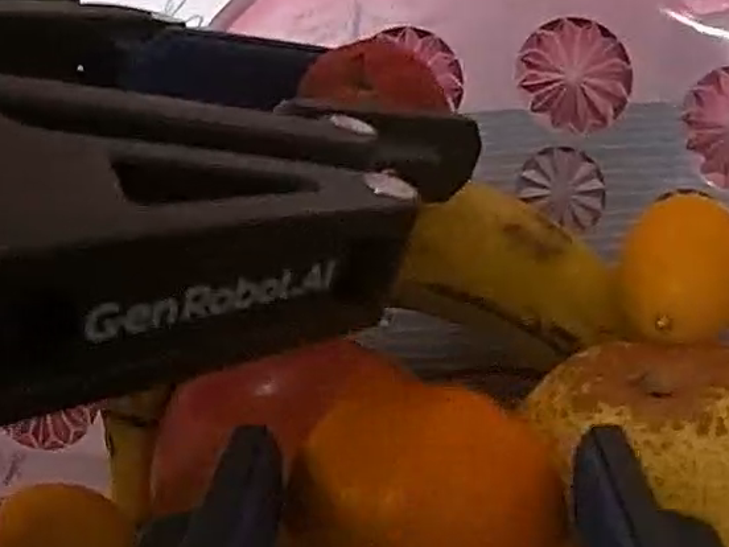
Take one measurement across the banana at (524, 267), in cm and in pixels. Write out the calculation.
Real span ≈ 2.9 cm
Edges: (493, 335), (547, 218)
Span in the image = √((547 - 493)² + (335 - 218)²) = 129 px
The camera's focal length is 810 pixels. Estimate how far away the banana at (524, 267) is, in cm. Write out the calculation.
Distance = focal length · real span / span in the image = 810 · 2.9 / 129 = 18.2 cm
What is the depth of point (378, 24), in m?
0.199
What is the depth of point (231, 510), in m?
0.097
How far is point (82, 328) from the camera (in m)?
0.065
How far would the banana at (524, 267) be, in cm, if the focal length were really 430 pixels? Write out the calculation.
Distance = focal length · real span / span in the image = 430 · 2.9 / 129 = 9.7 cm
